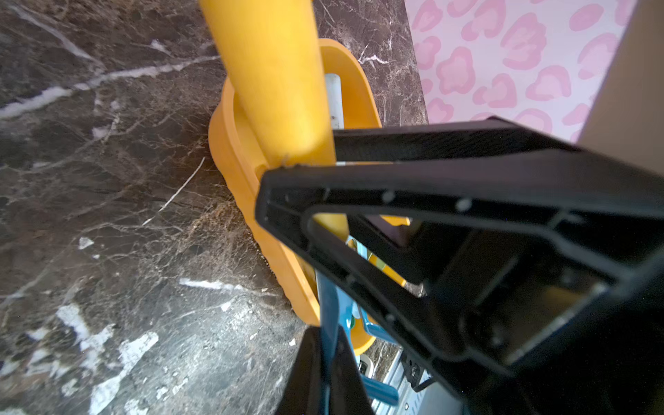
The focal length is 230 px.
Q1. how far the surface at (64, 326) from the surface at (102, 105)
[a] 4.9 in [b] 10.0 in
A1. a

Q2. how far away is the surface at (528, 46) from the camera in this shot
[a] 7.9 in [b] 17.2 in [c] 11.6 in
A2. b

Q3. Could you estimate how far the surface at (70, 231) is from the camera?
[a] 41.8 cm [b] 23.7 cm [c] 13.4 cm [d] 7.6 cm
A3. c

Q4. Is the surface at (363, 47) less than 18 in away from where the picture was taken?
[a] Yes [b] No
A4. a

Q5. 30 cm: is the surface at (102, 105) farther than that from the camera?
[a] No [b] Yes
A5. a

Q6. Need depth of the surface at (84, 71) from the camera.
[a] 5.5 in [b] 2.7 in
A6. a

